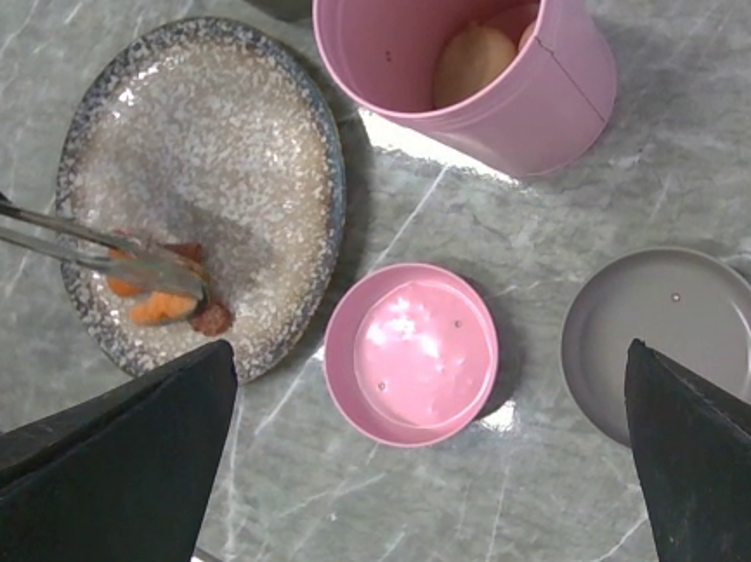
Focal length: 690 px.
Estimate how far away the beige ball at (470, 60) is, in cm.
39.6
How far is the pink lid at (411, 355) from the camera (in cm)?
42.5
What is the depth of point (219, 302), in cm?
49.6
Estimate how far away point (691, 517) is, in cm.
10.6
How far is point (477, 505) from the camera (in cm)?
43.2
